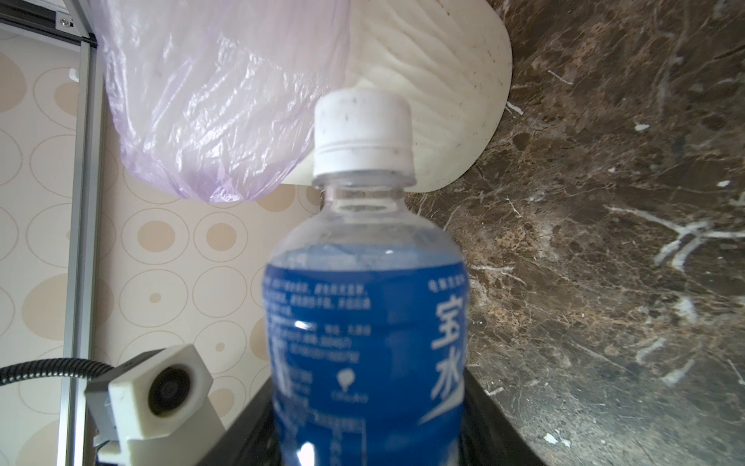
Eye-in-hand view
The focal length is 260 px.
**Jaw opening for the white cap @ 363,119, in centimetres?**
about 3 cm

**What's the camera's distance to the white cap @ 363,119, in centimetres?**
about 7 cm

